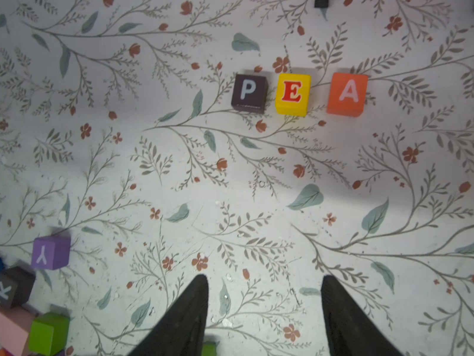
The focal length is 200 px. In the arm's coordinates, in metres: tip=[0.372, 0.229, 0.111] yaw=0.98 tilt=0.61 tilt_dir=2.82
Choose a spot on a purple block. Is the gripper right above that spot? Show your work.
Purple block: at (51, 249)
Going straight down, the gripper lands at: (284, 245)
Offset right in the picture ≈ -0.249 m
Offset up in the picture ≈ -0.011 m
Picture right, in the arm's axes = (cos(yaw), sin(yaw)) = (cos(0.98), sin(0.98)) = (0.557, 0.830)
Picture up, in the arm's axes = (-sin(yaw), cos(yaw)) = (-0.830, 0.557)
Move = offset right × picture right + offset up × picture up = -0.249 × (0.557, 0.830) + (-0.011) × (-0.830, 0.557) = (-0.130, -0.213) m
Goal = tip + move = (0.372, 0.229) + (-0.130, -0.213) = (0.242, 0.016) m
Distance to move = √((-0.130)² + (-0.213)²) = 0.250 m
Lined up (within 0.02 m)? 0.250 ≥ 0.02, so no
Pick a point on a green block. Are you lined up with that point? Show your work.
Green block: at (51, 325)
Going straight down, the gripper lands at: (284, 245)
Offset right in the picture ≈ -0.244 m
Offset up in the picture ≈ -0.084 m
Picture right, in the arm's axes = (cos(yaw), sin(yaw)) = (cos(0.98), sin(0.98)) = (0.557, 0.830)
Picture up, in the arm's axes = (-sin(yaw), cos(yaw)) = (-0.830, 0.557)
Move = offset right × picture right + offset up × picture up = -0.244 × (0.557, 0.830) + (-0.084) × (-0.830, 0.557) = (-0.066, -0.249) m
Goal = tip + move = (0.372, 0.229) + (-0.066, -0.249) = (0.306, -0.020) m
Distance to move = √((-0.066)² + (-0.249)²) = 0.258 m
Lined up (within 0.02 m)? 0.258 ≥ 0.02, so no
